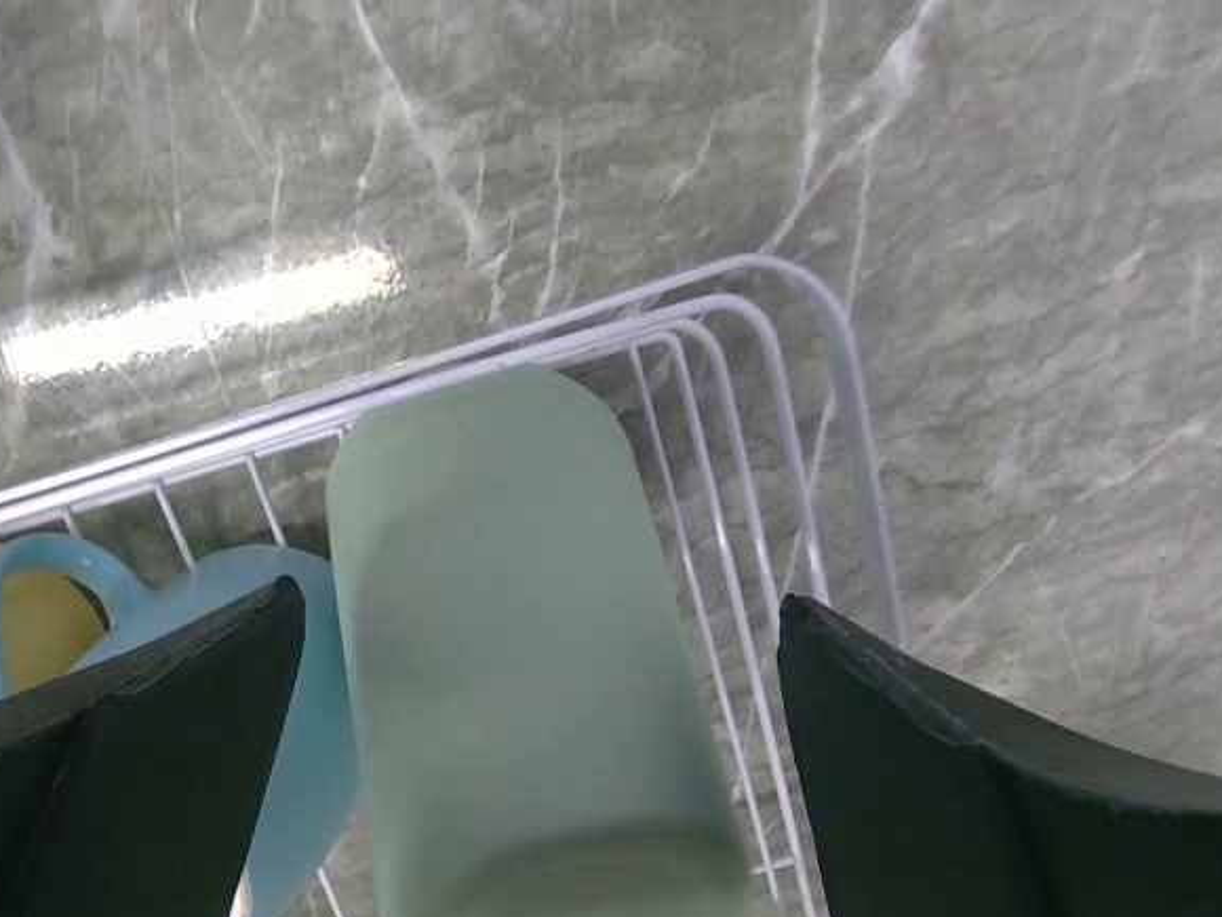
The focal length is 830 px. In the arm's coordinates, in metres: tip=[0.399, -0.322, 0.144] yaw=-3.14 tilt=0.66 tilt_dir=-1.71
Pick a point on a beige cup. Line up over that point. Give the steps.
Beige cup: pixel (53, 622)
Where the gripper would land: (539, 609)
Error right in the picture ≈ -0.136 m
Error up in the picture ≈ -0.037 m
Picture right, in the arm's axes = (cos(yaw), sin(yaw)) = (cos(-3.14), sin(-3.14)) = (-1.000, -0.002)
Picture up, in the arm's axes = (-sin(yaw), cos(yaw)) = (0.002, -1.000)
Move = error right · picture right + error up · picture up = -0.136 · (-1.000, -0.002) + (-0.037) · (0.002, -1.000) = (0.136, 0.037) m
Target = tip + move = (0.399, -0.322) + (0.136, 0.037) = (0.535, -0.285) m
Length of the move = √(0.136² + 0.037²) = 0.141 m
Lined up before moving (within 0.02 m)? 0.141 ≥ 0.02, so no
